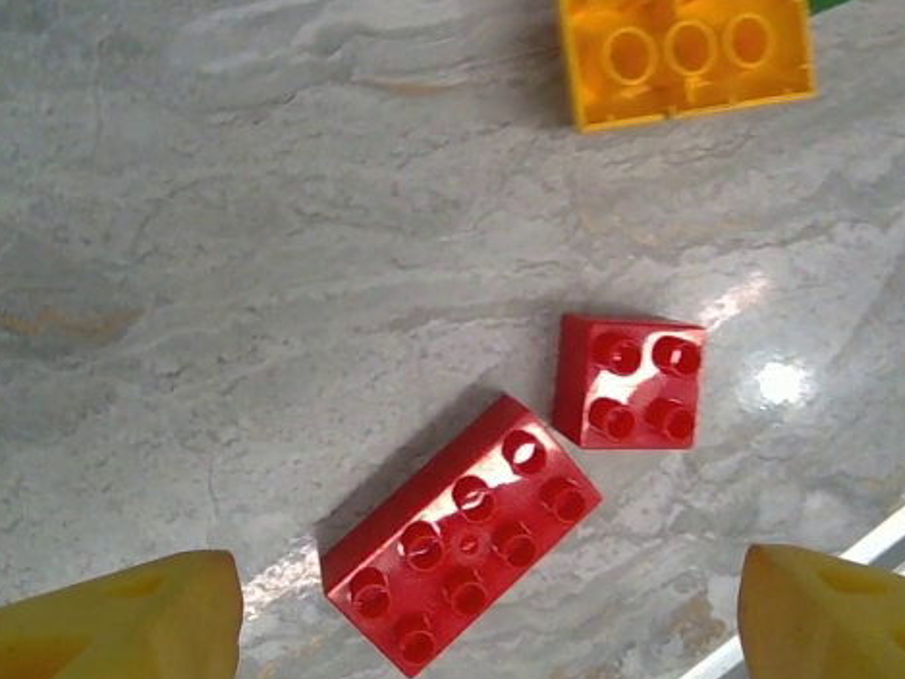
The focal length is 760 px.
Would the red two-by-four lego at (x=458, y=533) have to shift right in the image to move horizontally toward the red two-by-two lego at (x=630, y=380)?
yes
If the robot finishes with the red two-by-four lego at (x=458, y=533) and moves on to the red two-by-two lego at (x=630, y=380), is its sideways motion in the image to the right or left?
right
